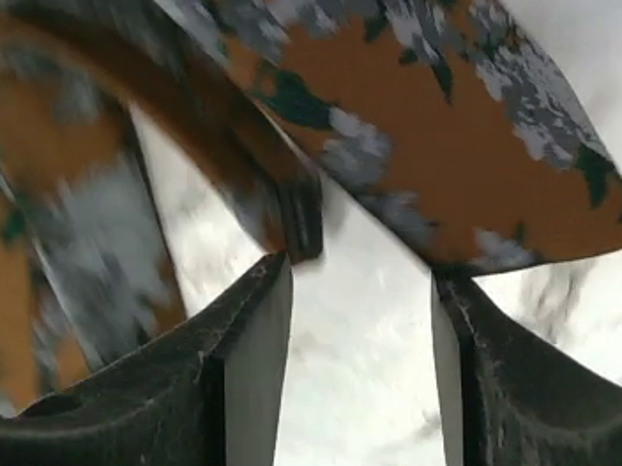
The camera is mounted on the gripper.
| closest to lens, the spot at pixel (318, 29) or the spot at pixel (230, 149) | spot at pixel (318, 29) |
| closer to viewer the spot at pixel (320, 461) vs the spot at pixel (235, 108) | spot at pixel (235, 108) |
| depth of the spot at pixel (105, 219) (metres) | 0.20 |
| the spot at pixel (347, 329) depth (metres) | 0.22 |
